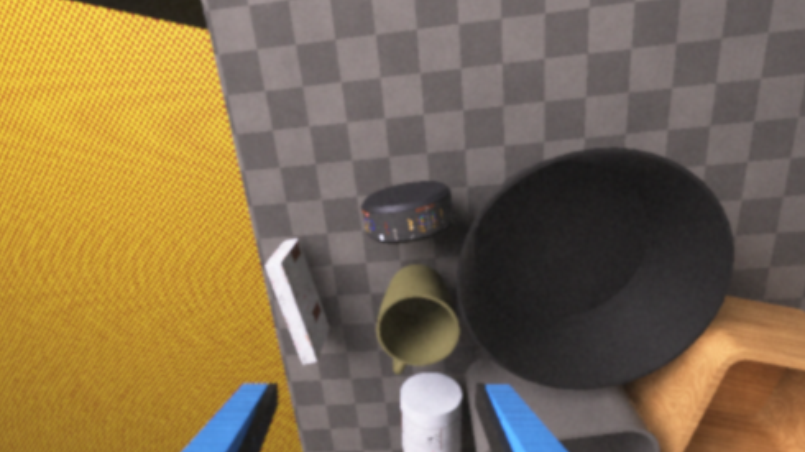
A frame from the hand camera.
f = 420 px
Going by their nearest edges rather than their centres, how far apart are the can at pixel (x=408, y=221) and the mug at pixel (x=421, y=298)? roughly 5.1 centimeters
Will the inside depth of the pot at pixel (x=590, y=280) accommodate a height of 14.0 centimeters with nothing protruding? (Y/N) N
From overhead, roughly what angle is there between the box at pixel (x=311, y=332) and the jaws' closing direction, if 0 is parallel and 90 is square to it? roughly 74°
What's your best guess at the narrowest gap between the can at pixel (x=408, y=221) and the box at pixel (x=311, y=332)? roughly 8.5 centimeters
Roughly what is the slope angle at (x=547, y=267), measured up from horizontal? roughly 0°
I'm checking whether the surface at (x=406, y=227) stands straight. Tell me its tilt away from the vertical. roughly 89°
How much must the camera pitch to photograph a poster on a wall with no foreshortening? roughly 70°
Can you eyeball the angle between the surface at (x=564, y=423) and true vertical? roughly 0°
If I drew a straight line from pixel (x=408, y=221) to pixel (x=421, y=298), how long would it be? roughly 14.3 centimeters
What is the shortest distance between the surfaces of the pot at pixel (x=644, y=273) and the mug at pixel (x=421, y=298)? roughly 0.8 centimeters
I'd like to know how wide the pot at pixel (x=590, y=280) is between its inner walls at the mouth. roughly 22.0 centimeters
